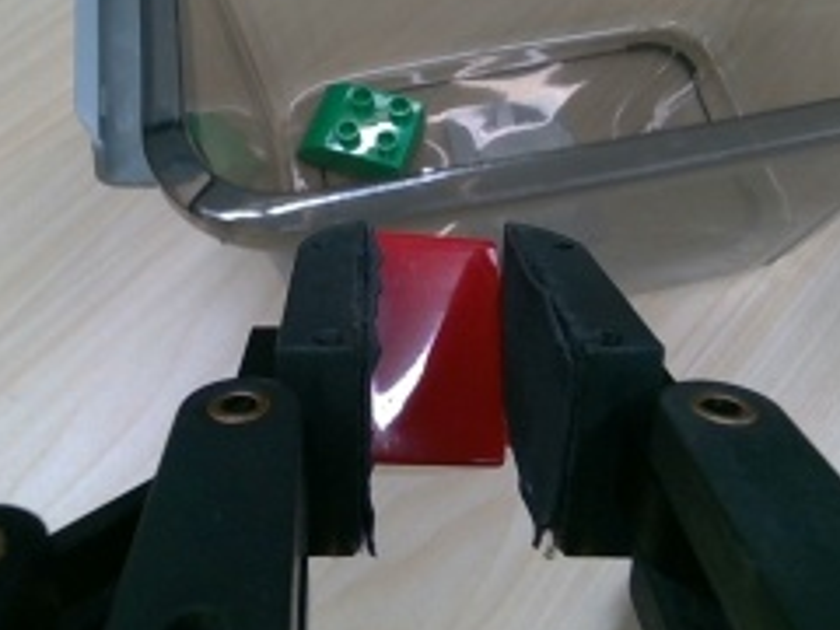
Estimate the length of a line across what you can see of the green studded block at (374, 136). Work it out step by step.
True size ≈ 4.5 cm
Opposite edges: (313, 116), (413, 149)
Size in pixels = √((413 − 313)² + (149 − 116)²) = 105 px
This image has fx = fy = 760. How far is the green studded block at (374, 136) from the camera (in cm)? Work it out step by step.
Distance = focal length × true size ÷ size in pixels = 760 × 4.5 ÷ 105 = 32.6 cm
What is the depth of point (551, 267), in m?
0.094
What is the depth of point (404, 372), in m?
0.105
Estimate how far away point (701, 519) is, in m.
0.061
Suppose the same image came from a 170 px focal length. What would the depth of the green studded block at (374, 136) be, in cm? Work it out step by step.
Distance = focal length × true size ÷ size in pixels = 170 × 4.5 ÷ 105 = 7.3 cm
